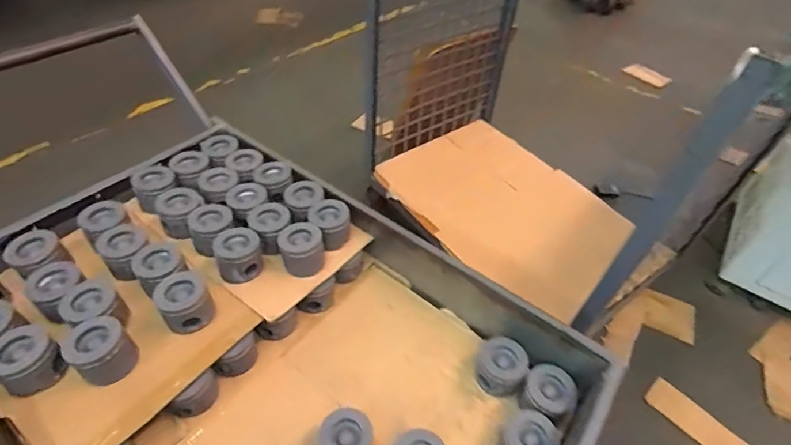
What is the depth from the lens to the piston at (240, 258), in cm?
93.0
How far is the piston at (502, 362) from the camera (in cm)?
87.1
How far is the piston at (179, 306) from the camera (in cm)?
83.3
